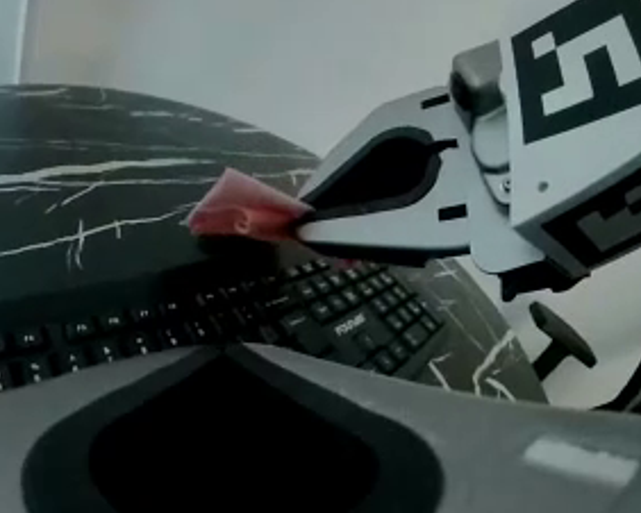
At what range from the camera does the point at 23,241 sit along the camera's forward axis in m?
0.190

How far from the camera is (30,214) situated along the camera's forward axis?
0.208 m

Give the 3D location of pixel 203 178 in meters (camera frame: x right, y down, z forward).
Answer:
(-0.131, -0.087, 0.367)

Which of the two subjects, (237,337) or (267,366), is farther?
(237,337)

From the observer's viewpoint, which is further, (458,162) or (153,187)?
(153,187)

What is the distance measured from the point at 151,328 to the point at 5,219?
0.504 ft

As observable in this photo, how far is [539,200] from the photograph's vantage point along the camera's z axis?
0.342 ft

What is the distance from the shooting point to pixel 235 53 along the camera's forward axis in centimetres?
78.7

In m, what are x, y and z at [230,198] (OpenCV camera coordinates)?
(-0.048, -0.031, 0.181)

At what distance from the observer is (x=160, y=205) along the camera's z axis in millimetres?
297

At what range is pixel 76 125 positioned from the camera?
1.057 feet

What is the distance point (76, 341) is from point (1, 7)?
42.51 inches

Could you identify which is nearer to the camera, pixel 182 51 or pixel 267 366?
pixel 267 366

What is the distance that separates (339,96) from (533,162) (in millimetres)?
759

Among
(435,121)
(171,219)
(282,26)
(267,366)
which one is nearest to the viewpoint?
(267,366)

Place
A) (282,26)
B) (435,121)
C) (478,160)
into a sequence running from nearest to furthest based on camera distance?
1. (478,160)
2. (435,121)
3. (282,26)

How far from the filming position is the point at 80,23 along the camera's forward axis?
2.436 ft

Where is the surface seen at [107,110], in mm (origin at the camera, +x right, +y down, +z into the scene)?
(-294, -199, 386)

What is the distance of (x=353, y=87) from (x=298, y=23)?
0.685 ft

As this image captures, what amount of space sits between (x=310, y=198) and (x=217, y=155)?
0.914 ft

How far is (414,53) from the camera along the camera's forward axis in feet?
2.253

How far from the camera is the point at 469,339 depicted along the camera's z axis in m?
0.373

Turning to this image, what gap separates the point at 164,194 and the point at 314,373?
27.9 centimetres
